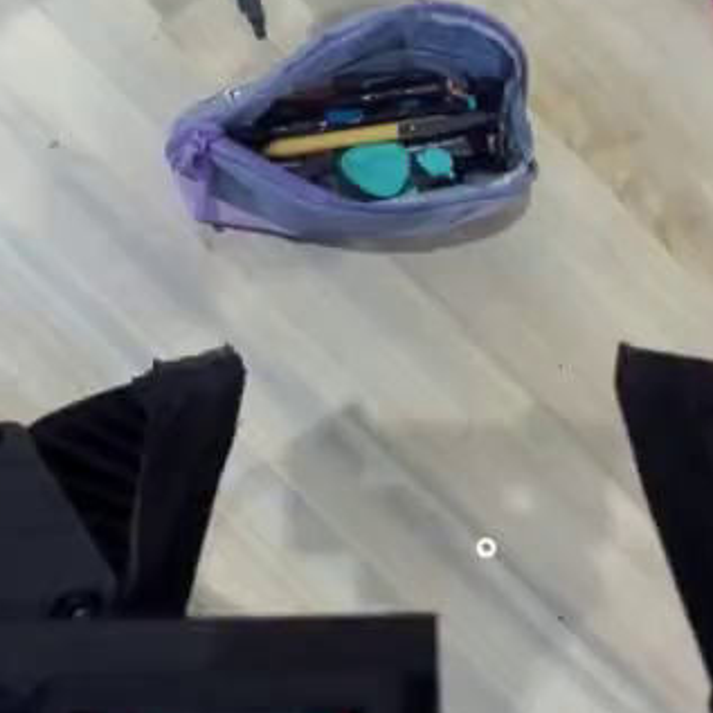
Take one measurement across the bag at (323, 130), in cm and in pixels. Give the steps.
True size ≈ 20.5 cm
Endpoints: (168, 144), (524, 112)
Apparent size = √((524 - 168)² + (144 - 112)²) = 357 px
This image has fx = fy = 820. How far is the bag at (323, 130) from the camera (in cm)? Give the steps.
Distance from the camera = focal length × true size / apparent size = 820 × 20.5 / 357 = 47.1 cm
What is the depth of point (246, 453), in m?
0.51
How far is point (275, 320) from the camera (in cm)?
52.0
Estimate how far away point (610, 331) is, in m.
0.54
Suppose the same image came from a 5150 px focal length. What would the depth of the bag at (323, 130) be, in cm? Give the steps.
Distance from the camera = focal length × true size / apparent size = 5150 × 20.5 / 357 = 295.7 cm
